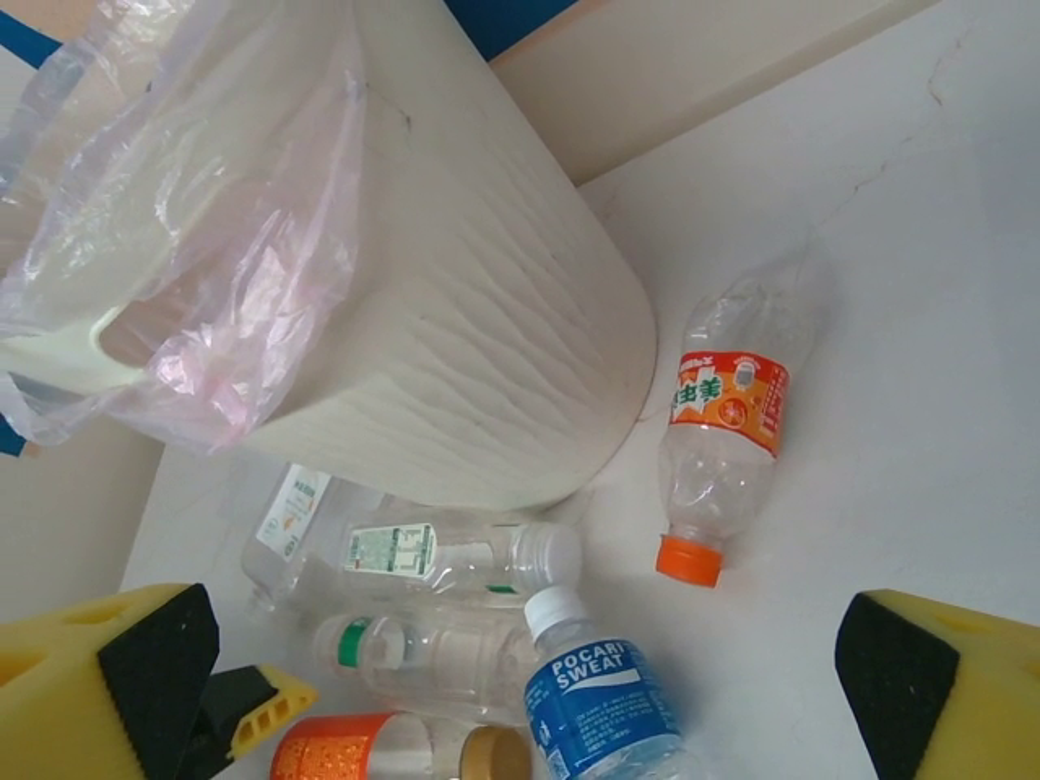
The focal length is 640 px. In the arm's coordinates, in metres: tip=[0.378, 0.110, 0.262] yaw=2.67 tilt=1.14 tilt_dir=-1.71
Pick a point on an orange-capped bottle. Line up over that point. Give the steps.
Orange-capped bottle: at (727, 424)
Spot straight below the gripper: (867, 730)
Gap right in the picture ≈ -0.018 m
Gap up in the picture ≈ 0.126 m
Picture right, in the arm's axes = (cos(yaw), sin(yaw)) = (cos(2.67), sin(2.67)) = (-0.891, 0.454)
Picture up, in the arm's axes = (-sin(yaw), cos(yaw)) = (-0.454, -0.891)
Move = gap right × picture right + gap up × picture up = -0.018 × (-0.891, 0.454) + 0.126 × (-0.454, -0.891) = (-0.041, -0.120) m
New position = tip + move = (0.378, 0.110) + (-0.041, -0.120) = (0.337, -0.010) m
Length of the move = √((-0.041)² + (-0.120)²) = 0.127 m
Already lined up (within 0.02 m)? 0.127 ≥ 0.02, so no
